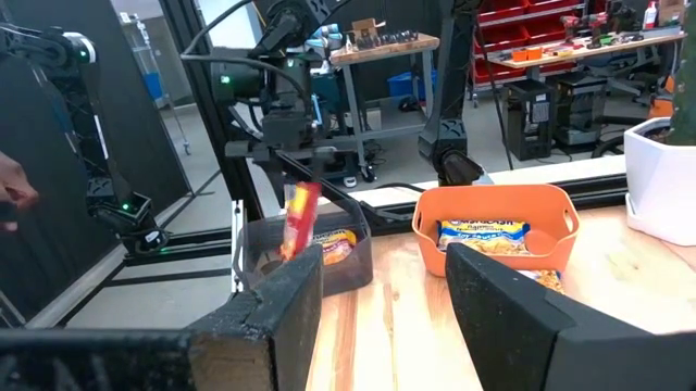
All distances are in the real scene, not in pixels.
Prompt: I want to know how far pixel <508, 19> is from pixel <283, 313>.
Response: 4.46 m.

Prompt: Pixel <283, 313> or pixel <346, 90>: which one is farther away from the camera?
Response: Pixel <346, 90>.

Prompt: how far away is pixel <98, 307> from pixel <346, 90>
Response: 2.12 m.

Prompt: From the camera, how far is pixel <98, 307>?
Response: 2.01 m.

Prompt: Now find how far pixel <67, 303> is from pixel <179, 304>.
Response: 0.80 m.

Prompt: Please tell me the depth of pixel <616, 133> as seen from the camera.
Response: 2.69 m.

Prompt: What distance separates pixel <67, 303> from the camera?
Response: 2.10 m.

